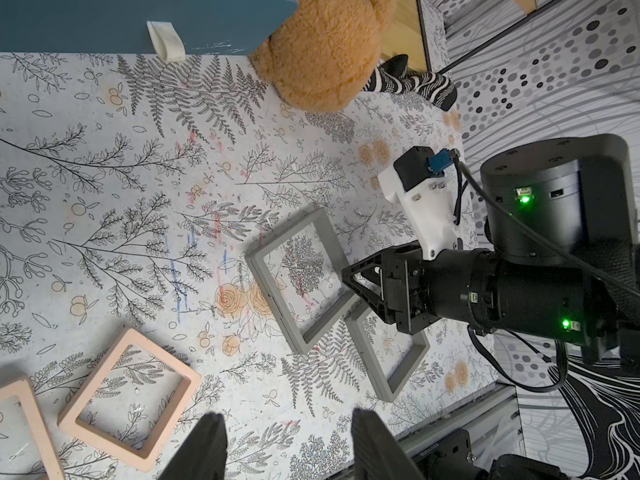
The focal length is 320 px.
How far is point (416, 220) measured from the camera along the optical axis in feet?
1.025

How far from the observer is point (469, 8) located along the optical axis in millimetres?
781

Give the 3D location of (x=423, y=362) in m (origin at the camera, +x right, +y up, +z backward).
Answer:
(0.151, -0.173, -0.506)

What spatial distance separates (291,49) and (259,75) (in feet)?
0.169

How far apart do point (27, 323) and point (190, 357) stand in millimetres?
119

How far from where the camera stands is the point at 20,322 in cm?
19.2

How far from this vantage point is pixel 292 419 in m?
0.328

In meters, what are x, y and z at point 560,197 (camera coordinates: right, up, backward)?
(0.148, 0.025, -0.220)

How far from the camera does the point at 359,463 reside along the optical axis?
0.238 feet

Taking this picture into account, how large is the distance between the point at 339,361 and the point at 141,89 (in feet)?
1.106

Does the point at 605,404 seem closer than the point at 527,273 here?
No

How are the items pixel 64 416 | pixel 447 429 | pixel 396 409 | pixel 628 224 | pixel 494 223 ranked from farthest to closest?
1. pixel 447 429
2. pixel 396 409
3. pixel 494 223
4. pixel 628 224
5. pixel 64 416

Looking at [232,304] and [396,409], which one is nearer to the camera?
[232,304]

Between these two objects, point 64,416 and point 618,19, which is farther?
point 618,19

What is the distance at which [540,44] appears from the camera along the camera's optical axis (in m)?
0.689

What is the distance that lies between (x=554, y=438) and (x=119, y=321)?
795 millimetres

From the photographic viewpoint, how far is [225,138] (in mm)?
324

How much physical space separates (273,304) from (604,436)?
2.191 ft

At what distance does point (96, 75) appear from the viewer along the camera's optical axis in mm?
246

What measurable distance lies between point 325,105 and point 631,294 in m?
0.279

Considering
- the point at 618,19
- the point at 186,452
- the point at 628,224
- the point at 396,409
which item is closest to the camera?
the point at 186,452

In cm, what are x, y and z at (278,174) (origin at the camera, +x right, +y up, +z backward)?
(-4.9, 7.0, -36.5)

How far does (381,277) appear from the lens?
31.7 centimetres
